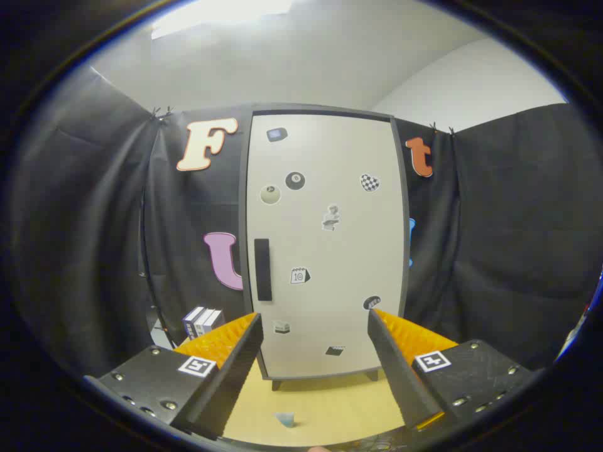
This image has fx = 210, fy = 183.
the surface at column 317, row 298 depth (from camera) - 41.6 cm
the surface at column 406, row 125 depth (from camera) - 100.1 cm
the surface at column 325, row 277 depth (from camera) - 41.8 cm
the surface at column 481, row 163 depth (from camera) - 75.2 cm
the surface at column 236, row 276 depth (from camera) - 91.2 cm
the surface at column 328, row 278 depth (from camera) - 41.8 cm
